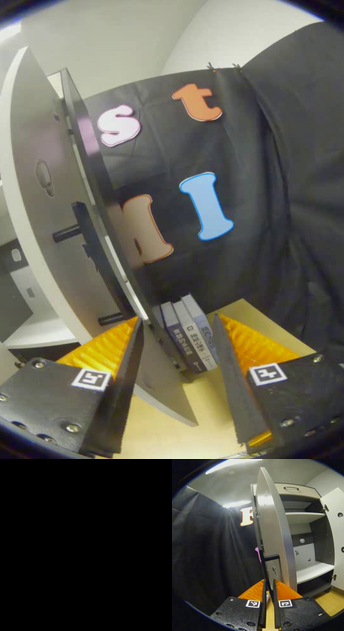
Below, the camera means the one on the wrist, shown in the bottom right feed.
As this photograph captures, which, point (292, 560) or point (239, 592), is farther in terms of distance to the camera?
point (239, 592)

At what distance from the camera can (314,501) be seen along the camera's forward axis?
0.320 metres

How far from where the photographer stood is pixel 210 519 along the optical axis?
22.23 inches

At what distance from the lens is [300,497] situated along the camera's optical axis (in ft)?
0.953

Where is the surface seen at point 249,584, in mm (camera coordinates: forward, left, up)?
(639, 98, -424)

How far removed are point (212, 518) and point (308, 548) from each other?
2.908 ft

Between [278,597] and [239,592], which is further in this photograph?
[239,592]

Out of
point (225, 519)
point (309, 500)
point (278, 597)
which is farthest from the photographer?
point (225, 519)

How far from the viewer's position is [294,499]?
0.316 metres

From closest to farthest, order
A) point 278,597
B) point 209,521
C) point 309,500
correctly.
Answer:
point 278,597
point 309,500
point 209,521

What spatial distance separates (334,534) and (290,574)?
1.455ft

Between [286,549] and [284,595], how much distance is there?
0.076 meters

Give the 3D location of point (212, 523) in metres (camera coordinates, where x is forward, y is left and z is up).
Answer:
(0.581, 0.415, 0.220)

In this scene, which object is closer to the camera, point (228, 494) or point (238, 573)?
point (238, 573)

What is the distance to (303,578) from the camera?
32.6cm

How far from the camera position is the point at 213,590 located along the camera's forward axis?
0.419m

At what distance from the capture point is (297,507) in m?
0.431

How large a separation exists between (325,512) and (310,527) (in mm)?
220

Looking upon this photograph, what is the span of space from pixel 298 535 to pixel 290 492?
13.99 inches

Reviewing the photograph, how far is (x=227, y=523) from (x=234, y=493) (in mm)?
751

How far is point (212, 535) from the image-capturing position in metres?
0.561

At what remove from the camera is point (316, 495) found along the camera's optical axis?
0.268m

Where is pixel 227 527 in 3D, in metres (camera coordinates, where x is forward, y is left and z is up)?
(0.672, 0.294, 0.187)
